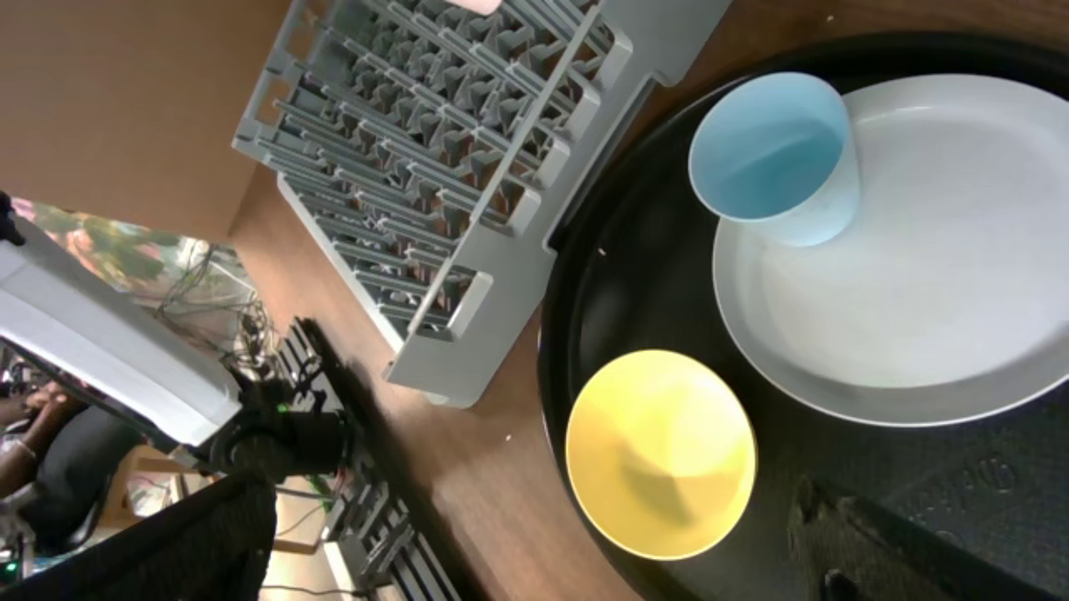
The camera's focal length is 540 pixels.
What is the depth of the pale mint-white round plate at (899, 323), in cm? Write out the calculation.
Real size ≈ 18.7 cm
Edges: (891, 82), (891, 424)
Apparent size = 424 - 82 = 342 px
Depth = focal length * real size / apparent size = 540 * 18.7 / 342 = 29.5 cm
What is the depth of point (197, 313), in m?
2.49
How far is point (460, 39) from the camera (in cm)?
54.7
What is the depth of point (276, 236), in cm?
80.7
